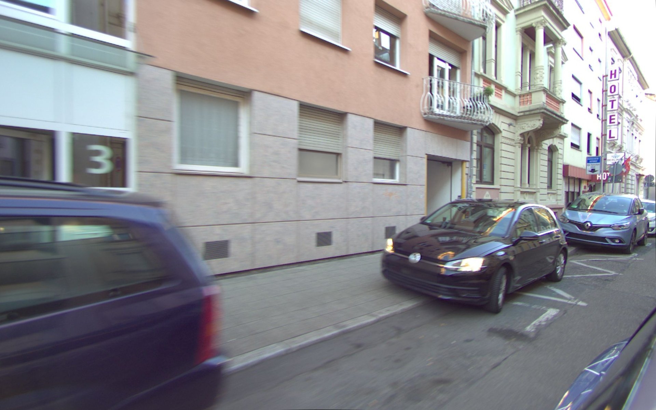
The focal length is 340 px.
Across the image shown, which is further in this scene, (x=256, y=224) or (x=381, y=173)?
(x=381, y=173)

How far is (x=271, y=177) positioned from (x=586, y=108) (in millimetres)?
22886

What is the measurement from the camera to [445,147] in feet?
32.1

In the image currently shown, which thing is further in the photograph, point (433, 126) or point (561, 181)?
point (561, 181)

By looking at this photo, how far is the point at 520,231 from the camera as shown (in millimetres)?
4948

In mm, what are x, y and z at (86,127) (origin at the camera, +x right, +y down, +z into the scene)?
(-3016, -900, 4321)

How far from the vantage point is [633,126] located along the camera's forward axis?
30661 mm

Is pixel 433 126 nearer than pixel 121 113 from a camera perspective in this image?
No

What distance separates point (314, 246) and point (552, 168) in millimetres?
16431

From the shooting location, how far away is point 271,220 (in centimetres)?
605

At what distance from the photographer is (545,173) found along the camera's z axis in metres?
15.7

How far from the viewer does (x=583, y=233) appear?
9.78 m

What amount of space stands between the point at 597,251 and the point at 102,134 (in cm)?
1237

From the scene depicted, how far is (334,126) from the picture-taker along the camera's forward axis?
732cm

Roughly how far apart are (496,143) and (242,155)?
10619 mm

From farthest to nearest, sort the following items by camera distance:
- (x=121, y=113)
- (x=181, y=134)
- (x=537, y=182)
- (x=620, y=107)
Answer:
1. (x=620, y=107)
2. (x=537, y=182)
3. (x=181, y=134)
4. (x=121, y=113)

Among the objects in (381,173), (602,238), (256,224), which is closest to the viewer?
(256,224)

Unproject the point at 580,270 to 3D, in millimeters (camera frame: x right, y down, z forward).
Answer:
(5400, 1407, 7138)

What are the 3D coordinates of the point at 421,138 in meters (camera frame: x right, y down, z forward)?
(2.62, -1.61, 9.05)

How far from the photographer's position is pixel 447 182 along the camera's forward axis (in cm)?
1132

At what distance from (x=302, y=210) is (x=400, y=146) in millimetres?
3668

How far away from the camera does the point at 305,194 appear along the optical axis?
21.4 feet

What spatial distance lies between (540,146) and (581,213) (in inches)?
233
